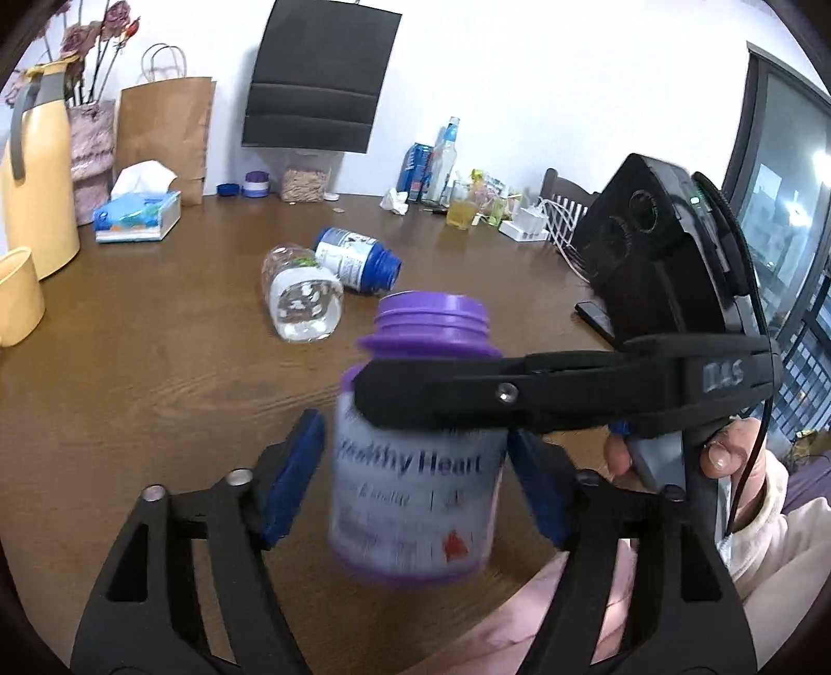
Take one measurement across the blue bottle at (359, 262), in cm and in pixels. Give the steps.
True span ≈ 10.1 cm
Opposite edges: (314, 244), (397, 277)
Span in the image = √((397 - 314)² + (277 - 244)²) = 89 px
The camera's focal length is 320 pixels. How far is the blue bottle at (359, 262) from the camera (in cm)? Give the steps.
Distance = focal length × true span / span in the image = 320 × 10.1 / 89 = 36.3 cm
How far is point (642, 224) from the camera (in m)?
0.101
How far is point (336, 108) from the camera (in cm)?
47.6
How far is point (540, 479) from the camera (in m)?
0.074
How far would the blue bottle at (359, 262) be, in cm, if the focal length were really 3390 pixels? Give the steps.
Distance = focal length × true span / span in the image = 3390 × 10.1 / 89 = 384.7 cm
